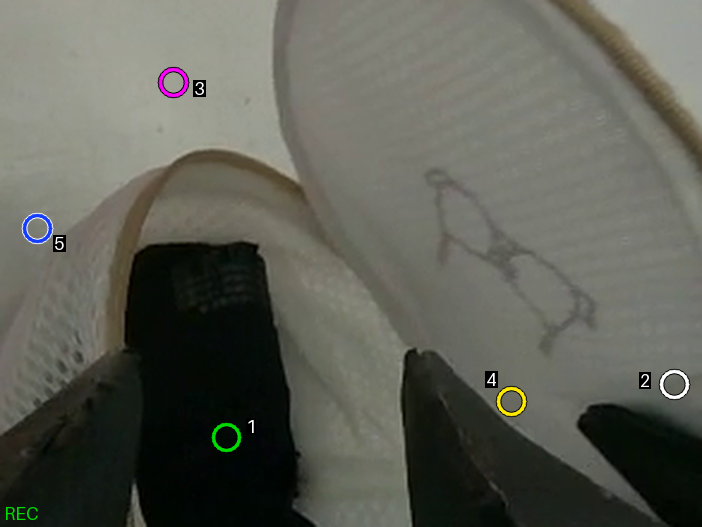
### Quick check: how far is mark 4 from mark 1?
It comes to 7.8 centimetres.

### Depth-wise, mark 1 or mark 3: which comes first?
Mark 1 is closer to the camera.

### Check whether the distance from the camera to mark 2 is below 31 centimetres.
yep

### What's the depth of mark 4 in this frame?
Looks like 23.9 centimetres.

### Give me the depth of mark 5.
That's 33.1 centimetres.

